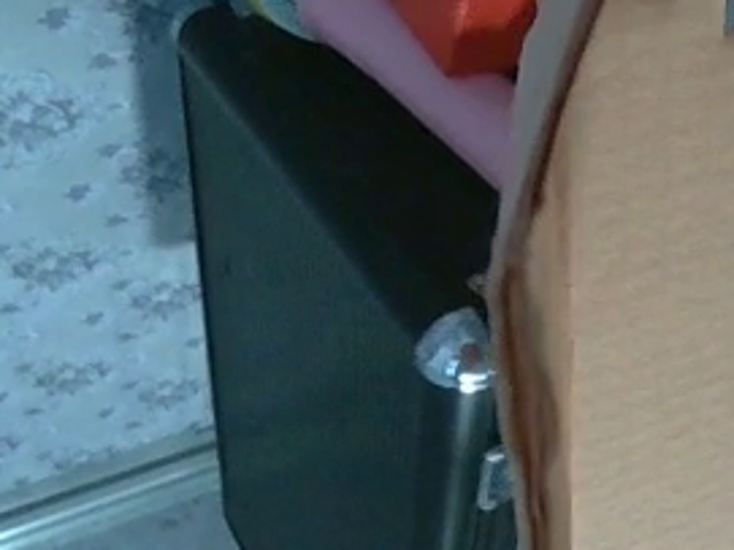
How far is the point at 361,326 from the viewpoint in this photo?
312 millimetres

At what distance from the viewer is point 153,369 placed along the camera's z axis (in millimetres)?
778

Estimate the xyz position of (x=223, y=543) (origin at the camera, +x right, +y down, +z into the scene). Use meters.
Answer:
(-0.111, 0.212, 0.847)

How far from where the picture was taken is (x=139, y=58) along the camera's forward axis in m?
0.564

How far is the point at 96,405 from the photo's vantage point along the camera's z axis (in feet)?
2.576

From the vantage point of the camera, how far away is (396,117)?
334 millimetres

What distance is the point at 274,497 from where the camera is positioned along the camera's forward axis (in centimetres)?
46.7

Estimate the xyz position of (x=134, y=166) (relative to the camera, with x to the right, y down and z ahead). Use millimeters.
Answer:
(-125, -58, 619)

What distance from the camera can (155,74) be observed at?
1.889ft

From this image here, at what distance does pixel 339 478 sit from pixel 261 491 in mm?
119

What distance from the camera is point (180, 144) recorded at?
62.2cm

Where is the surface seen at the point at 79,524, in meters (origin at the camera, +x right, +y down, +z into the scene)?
(-0.216, 0.192, 0.837)

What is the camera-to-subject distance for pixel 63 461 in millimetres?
822

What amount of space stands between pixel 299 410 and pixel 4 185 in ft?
0.894

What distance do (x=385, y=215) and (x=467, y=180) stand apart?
2.6 cm
